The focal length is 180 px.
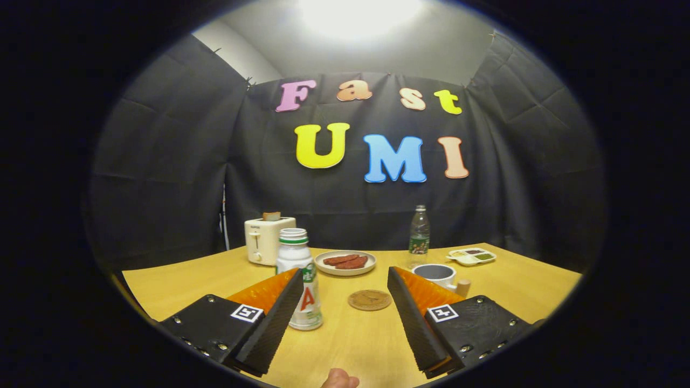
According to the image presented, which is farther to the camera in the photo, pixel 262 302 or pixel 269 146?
pixel 269 146

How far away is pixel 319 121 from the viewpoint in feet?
3.163

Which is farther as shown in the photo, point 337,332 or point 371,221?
point 371,221

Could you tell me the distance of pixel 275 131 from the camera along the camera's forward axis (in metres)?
0.958

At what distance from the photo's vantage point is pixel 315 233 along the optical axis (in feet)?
2.991

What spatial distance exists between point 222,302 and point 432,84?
5.026ft

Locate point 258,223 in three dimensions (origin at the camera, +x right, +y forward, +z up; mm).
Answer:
(-276, 475, -79)

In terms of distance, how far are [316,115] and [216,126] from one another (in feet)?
2.131

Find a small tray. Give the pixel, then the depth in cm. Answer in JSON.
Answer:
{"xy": [471, 256], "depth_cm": 47.8}

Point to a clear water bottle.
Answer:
(419,230)

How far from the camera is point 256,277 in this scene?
375mm

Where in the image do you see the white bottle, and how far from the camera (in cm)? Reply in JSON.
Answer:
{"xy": [308, 304], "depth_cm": 19.6}

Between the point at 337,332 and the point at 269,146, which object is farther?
the point at 269,146

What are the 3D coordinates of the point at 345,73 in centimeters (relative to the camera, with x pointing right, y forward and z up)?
(-3.7, 99.3, 110.2)

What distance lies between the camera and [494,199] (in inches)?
32.77

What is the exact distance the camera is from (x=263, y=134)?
3.100 ft

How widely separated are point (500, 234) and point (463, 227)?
1.053 feet

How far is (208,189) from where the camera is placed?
0.753 metres

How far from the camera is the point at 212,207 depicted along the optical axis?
0.775 metres

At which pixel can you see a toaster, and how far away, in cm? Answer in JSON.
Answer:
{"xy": [268, 240], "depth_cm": 47.5}

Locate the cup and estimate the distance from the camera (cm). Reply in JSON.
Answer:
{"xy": [439, 275], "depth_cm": 26.9}

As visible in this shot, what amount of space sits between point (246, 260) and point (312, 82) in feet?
4.332

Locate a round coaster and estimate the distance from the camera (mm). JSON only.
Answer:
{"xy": [370, 300], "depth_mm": 286}
